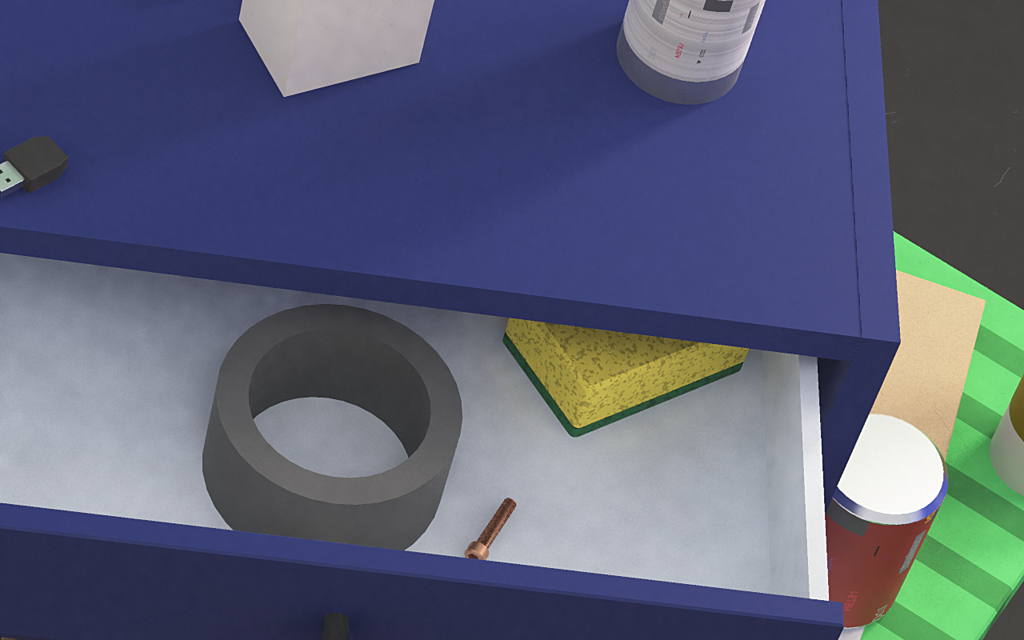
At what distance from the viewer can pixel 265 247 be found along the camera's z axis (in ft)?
4.88

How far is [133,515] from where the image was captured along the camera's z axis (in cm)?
150.7

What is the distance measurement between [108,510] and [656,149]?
0.918 feet

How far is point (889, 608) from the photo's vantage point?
2.04 metres

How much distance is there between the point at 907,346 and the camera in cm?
213.6

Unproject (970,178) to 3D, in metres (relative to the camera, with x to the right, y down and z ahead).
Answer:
(0.414, -0.128, 3.297)

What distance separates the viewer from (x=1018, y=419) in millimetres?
2084

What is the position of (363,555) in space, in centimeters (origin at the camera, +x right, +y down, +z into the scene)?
(-5.8, 9.2, 142.7)

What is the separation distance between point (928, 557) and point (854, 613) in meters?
0.08

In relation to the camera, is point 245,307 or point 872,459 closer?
point 245,307

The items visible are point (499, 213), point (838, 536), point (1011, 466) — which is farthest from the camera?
point (1011, 466)

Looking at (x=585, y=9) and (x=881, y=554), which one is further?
(x=881, y=554)

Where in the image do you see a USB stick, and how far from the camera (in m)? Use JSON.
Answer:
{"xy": [31, 166], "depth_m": 1.480}

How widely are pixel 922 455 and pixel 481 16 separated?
495mm

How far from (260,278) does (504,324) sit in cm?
15.1

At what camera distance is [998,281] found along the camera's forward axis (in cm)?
322.7

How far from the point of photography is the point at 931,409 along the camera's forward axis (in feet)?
6.92

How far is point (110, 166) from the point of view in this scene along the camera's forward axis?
1.50 meters
